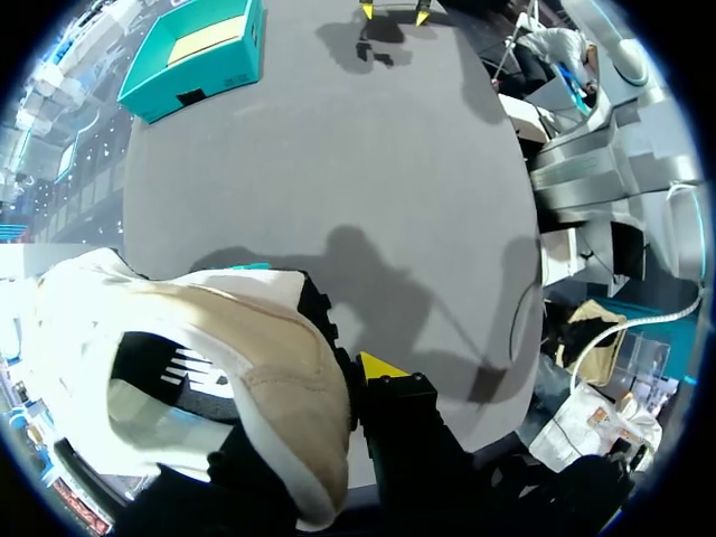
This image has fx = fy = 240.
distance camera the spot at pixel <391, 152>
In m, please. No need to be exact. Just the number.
0.40
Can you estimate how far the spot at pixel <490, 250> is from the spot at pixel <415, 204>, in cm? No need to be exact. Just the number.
19
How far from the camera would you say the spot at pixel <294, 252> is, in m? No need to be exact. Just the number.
0.40
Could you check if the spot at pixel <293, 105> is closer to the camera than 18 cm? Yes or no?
no
